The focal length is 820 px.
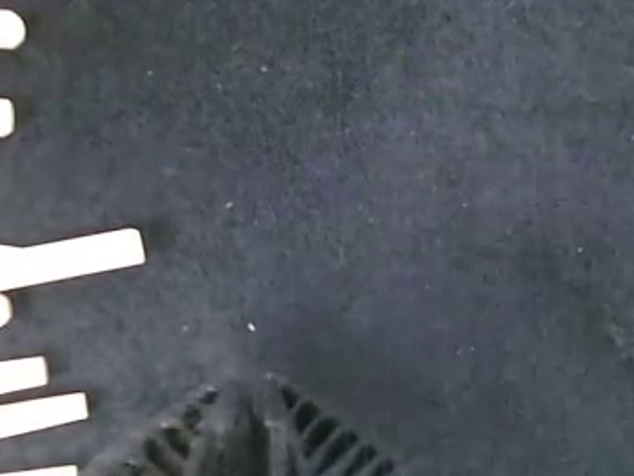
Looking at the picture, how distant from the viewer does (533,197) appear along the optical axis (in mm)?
146

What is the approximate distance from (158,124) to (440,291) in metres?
0.055

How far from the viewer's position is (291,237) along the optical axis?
0.140 meters

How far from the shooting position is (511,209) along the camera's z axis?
145 mm

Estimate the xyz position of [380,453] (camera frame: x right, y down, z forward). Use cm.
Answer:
(0.8, 2.8, 10.8)

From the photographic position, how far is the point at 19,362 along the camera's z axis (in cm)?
13.1

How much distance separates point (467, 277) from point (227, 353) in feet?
0.143

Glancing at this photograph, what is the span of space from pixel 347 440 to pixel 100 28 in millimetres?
78

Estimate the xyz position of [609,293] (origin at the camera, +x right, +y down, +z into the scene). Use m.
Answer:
(0.052, 0.010, 0.147)

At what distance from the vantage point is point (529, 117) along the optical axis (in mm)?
146

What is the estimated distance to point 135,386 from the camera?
0.135 m

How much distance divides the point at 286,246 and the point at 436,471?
0.047 m

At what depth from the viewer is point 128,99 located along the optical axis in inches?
5.42

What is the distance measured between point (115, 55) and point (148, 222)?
1.09 inches

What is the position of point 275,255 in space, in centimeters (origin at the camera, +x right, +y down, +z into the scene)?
(-0.7, 0.3, 13.9)

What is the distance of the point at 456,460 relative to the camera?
0.141 meters

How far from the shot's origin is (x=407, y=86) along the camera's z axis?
0.144m

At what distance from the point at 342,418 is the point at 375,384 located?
1.02 inches
